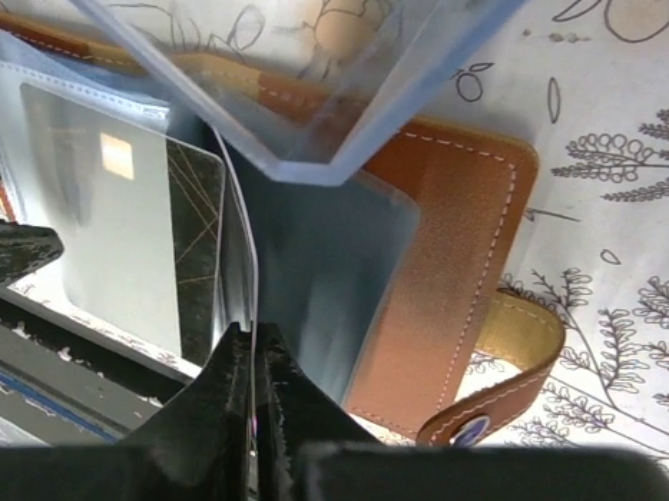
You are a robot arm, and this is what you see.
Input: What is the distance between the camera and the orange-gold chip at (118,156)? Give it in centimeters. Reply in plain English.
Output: About 15.1 centimeters from the camera.
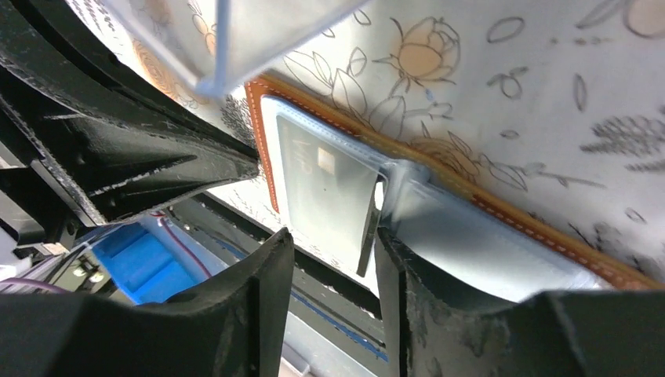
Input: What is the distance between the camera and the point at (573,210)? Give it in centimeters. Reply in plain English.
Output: About 9.4 centimeters from the camera.
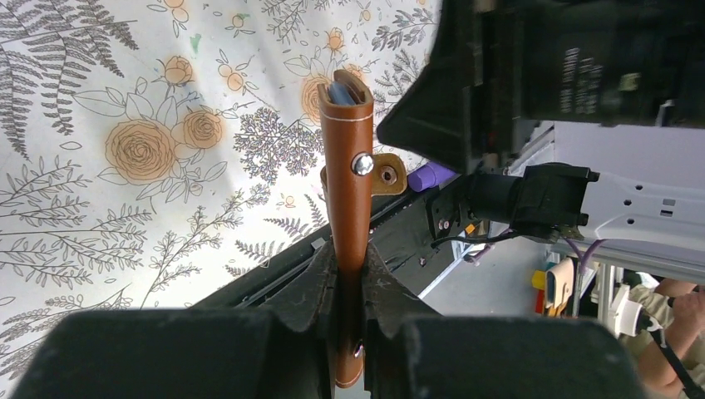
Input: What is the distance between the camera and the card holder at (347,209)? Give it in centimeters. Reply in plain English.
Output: About 10.1 centimeters from the camera.
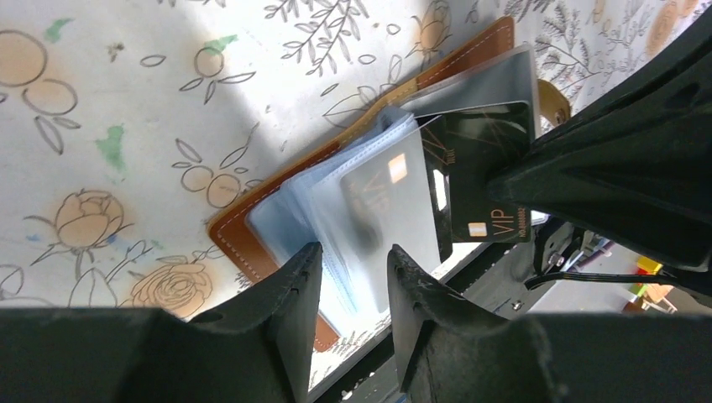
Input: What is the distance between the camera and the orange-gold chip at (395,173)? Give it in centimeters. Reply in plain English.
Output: About 14.9 centimeters from the camera.
